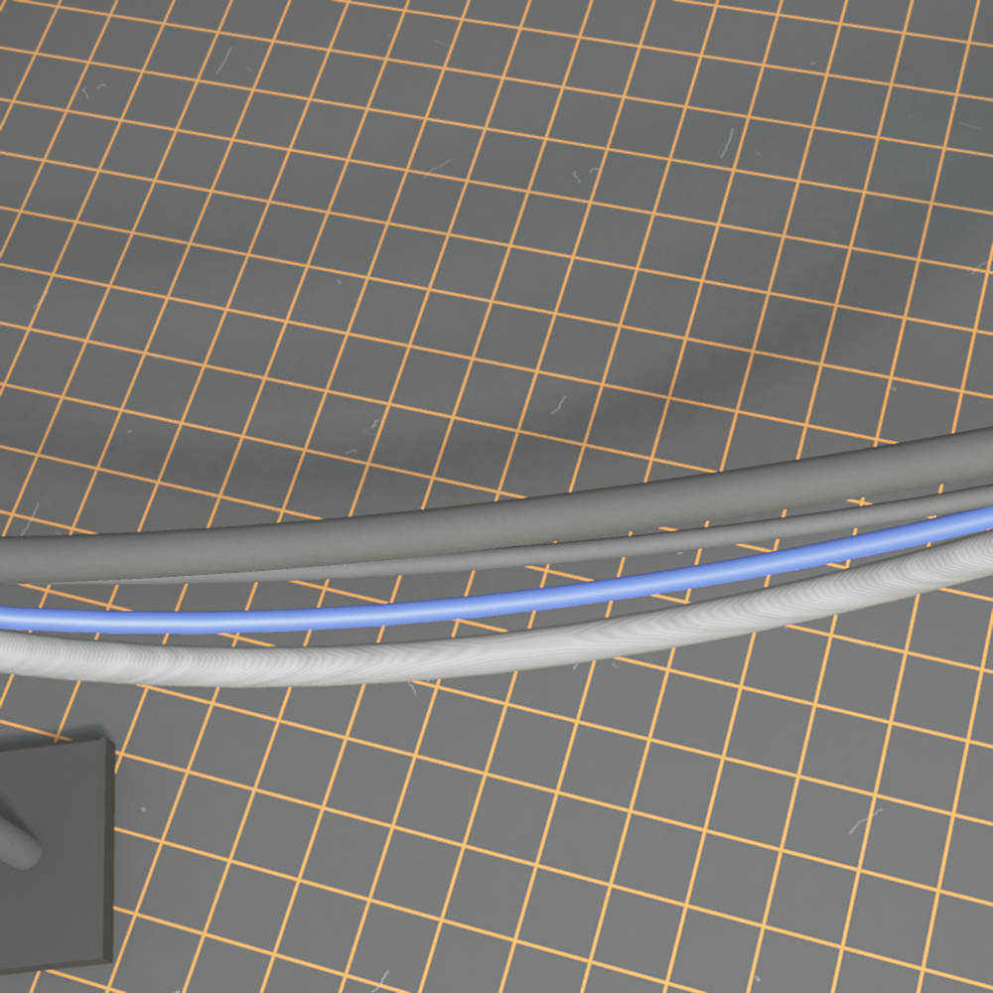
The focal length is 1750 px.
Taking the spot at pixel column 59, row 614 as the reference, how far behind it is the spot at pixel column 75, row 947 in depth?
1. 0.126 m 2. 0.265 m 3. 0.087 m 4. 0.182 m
4

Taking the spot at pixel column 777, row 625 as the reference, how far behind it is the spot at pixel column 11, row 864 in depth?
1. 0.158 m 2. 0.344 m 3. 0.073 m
1

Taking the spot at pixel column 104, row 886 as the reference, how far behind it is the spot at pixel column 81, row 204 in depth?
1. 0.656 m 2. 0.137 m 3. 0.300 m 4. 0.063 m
2

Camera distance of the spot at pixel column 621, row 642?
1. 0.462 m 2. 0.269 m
1

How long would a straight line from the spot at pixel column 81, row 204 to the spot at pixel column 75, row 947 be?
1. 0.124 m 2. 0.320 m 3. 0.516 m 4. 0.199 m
2

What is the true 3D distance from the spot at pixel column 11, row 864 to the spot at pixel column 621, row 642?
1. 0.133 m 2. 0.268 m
2

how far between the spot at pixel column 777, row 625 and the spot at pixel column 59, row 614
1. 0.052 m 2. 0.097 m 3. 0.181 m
3

